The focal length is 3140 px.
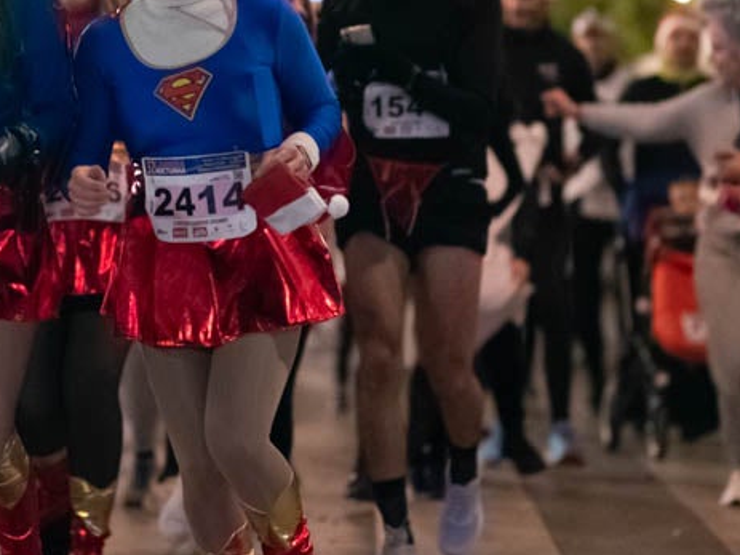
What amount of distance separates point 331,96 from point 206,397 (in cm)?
83

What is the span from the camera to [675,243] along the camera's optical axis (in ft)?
49.5

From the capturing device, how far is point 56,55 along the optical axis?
782 cm

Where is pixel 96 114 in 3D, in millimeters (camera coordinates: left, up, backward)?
(687, 409, -7865)

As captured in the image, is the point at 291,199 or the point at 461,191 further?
the point at 461,191

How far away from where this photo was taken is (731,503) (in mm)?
13472

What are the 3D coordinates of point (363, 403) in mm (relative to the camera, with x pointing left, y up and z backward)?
(21, -408, -10179)

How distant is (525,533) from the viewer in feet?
39.7

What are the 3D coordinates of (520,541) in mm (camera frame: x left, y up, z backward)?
(-560, -985, -11811)

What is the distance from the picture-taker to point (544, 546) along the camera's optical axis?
11673mm

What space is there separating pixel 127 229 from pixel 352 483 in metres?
5.90

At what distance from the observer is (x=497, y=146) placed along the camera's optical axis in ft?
38.6

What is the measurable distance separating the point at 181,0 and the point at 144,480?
5.30m

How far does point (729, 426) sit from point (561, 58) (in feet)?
6.92

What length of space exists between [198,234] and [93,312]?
2388 millimetres

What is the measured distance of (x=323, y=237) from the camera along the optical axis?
822 centimetres

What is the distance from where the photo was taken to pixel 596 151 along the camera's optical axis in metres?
16.6

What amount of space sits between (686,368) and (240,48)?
866 centimetres

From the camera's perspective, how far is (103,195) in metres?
7.69
